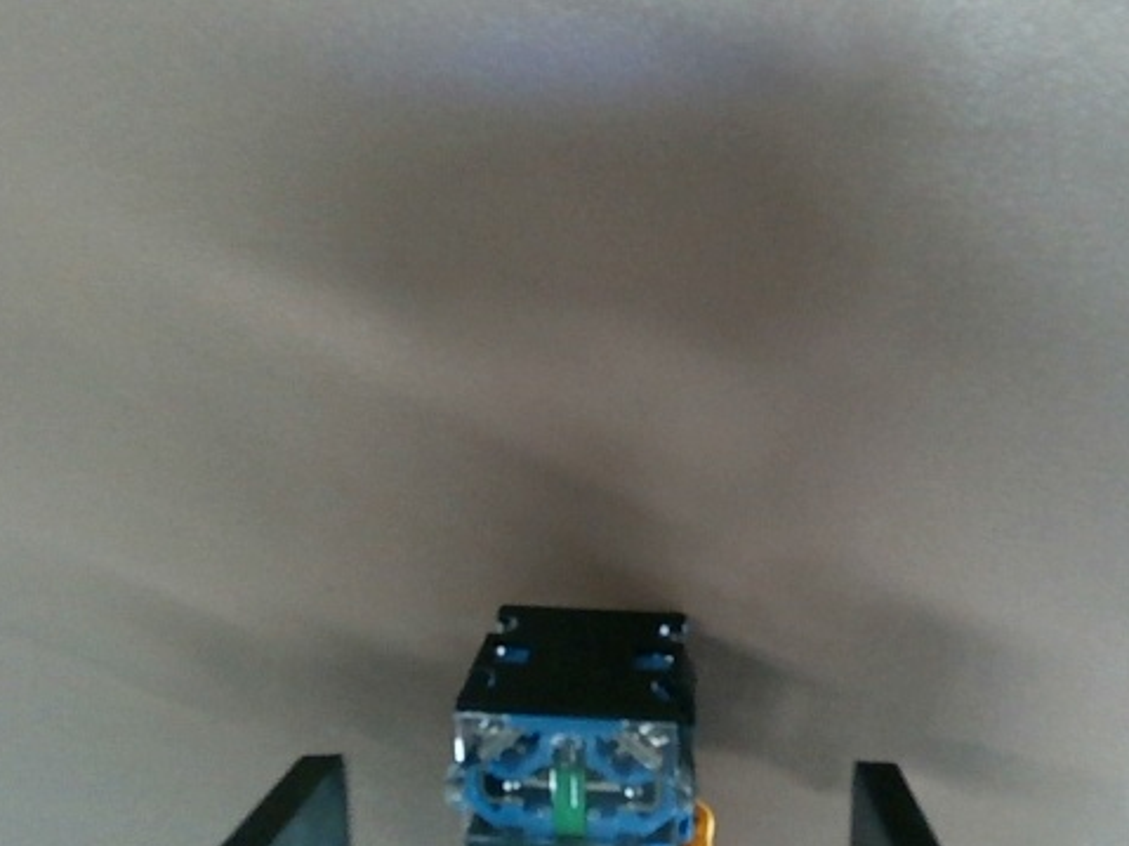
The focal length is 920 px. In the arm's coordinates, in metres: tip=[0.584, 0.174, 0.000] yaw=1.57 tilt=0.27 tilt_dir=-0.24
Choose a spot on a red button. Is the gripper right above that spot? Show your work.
Red button: at (578, 790)
Going straight down, the gripper lands at: (608, 785)
Gap right in the image ≈ -0.001 m
Gap up in the image ≈ 0.018 m
Image right, in the arm's axes = (cos(yaw), sin(yaw)) = (cos(1.57), sin(1.57)) = (0.001, 1.000)
Image up, in the arm's axes = (-sin(yaw), cos(yaw)) = (-1.000, 0.001)
Move = gap right × image right + gap up × image up = -0.001 × (0.001, 1.000) + 0.018 × (-1.000, 0.001) = (-0.018, -0.001) m
New position = tip + move = (0.584, 0.174) + (-0.018, -0.001) = (0.566, 0.173) m
Distance to move = √((-0.018)² + (-0.001)²) = 0.018 m
Lined up (within 0.02 m)? 0.018 < 0.02, so yes
